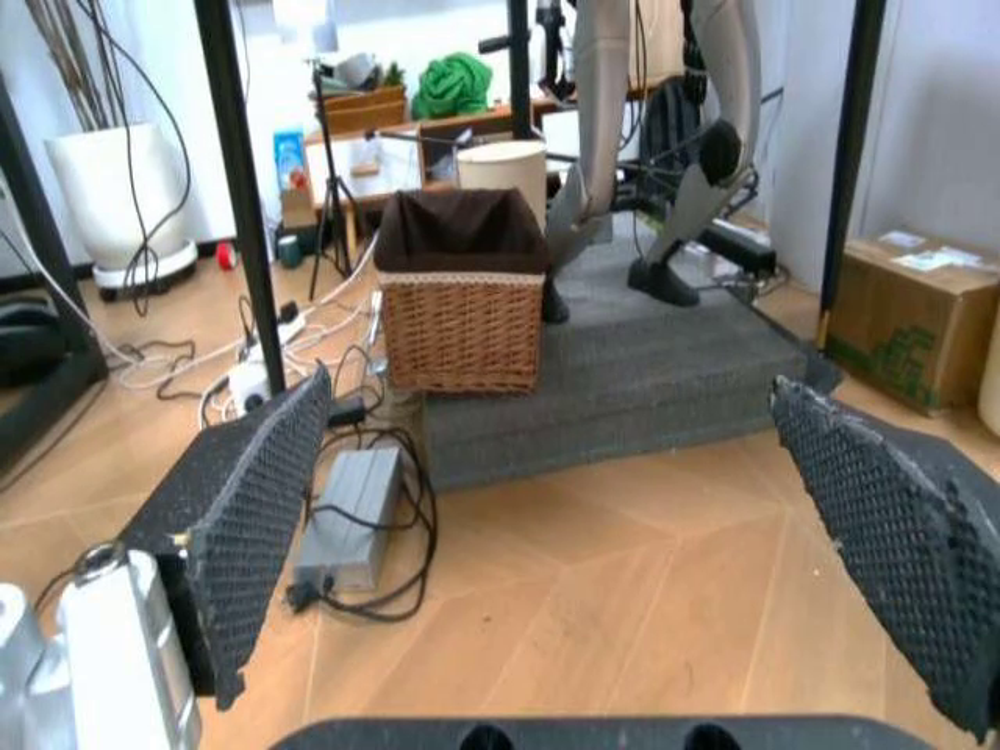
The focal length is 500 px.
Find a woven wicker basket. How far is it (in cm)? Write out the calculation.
Location: (463, 328)
Edge pixels: (386, 332), (539, 332)
Apparent span = 539 - 386 = 153 px
Actual span ≈ 29.1 cm
Depth = focal length · actual span / apparent span = 500 · 29.1 / 153 = 95.1 cm
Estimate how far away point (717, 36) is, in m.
0.979
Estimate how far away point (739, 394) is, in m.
1.008
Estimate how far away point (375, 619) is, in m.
0.779
